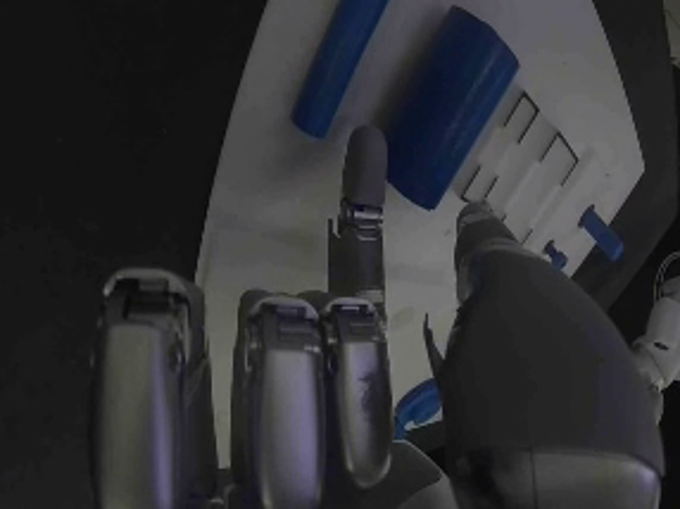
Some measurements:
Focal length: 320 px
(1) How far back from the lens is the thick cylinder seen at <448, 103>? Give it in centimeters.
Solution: 11.0 centimeters.
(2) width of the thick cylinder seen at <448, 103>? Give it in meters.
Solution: 0.031 meters.
